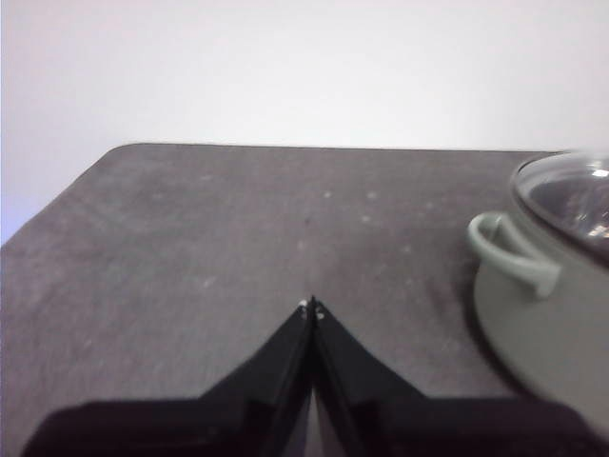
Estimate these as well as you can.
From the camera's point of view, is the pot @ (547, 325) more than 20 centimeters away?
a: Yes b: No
a
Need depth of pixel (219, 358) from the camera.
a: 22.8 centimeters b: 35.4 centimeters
b
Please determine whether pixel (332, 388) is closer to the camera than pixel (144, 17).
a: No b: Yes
b
